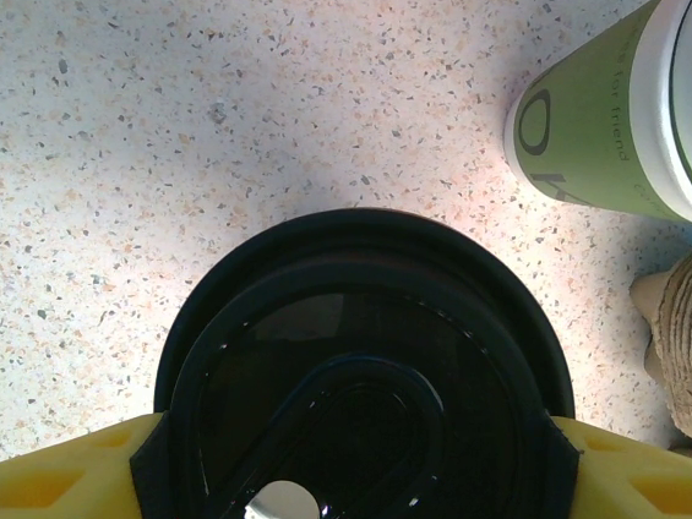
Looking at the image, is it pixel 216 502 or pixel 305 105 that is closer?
pixel 216 502

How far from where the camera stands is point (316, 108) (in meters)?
0.218

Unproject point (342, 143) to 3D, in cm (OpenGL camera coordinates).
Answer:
(-0.2, 5.4, -22.2)

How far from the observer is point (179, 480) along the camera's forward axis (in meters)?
0.085

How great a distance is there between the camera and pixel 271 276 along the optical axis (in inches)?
3.34

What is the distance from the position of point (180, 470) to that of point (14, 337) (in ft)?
0.547

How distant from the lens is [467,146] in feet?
0.767

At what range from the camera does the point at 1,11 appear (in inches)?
7.54

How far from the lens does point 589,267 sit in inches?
10.00

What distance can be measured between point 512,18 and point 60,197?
22.3 centimetres

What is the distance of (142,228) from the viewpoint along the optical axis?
0.210 m

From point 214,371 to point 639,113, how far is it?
13.7 cm

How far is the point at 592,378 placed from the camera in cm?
26.2

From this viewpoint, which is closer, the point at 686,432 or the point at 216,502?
the point at 216,502

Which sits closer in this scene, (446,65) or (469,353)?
(469,353)

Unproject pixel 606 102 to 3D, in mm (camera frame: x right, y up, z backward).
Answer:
(85, 51, -154)

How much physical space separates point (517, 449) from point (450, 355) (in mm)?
21
